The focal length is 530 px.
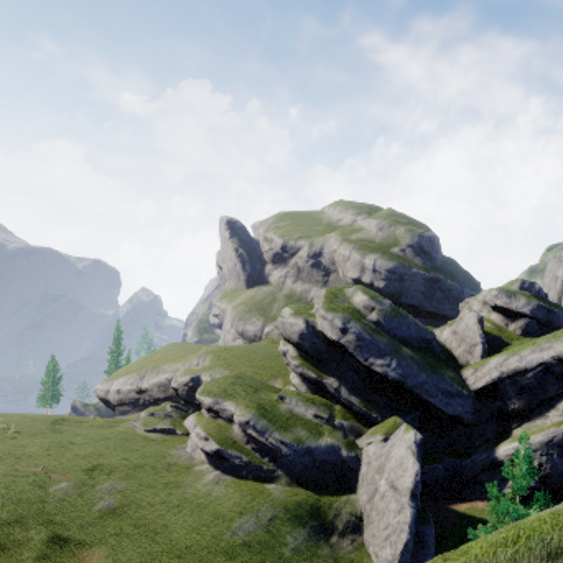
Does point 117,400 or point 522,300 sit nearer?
point 522,300

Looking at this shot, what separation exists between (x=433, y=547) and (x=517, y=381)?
1345cm

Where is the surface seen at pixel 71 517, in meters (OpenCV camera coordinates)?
(-12.66, 14.59, 33.42)

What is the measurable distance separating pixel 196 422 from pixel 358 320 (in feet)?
50.6

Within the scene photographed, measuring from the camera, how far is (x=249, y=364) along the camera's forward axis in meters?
53.6

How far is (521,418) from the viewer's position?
37.5 m

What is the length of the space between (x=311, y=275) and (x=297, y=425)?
1410 inches

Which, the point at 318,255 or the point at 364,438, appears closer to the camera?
the point at 364,438

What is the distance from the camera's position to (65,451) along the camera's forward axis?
1668 inches

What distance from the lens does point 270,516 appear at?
3480cm

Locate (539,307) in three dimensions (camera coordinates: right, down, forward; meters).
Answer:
(23.43, 2.39, 45.30)

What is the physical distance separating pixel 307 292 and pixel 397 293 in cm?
1432

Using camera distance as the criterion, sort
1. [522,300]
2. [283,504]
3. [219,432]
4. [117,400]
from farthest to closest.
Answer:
[117,400] > [522,300] > [219,432] > [283,504]

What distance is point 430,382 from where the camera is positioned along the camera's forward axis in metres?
39.6

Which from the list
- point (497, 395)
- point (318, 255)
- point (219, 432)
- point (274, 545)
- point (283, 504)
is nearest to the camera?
point (274, 545)

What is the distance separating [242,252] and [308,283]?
12.3 metres

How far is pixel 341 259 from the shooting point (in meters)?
70.8

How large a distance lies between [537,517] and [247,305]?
7045 cm

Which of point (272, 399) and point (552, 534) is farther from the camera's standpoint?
point (272, 399)

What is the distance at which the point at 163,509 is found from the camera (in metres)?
35.3

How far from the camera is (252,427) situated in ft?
133

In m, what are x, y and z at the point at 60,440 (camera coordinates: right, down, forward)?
(-17.82, 13.15, 44.98)

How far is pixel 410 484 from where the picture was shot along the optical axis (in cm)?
3235
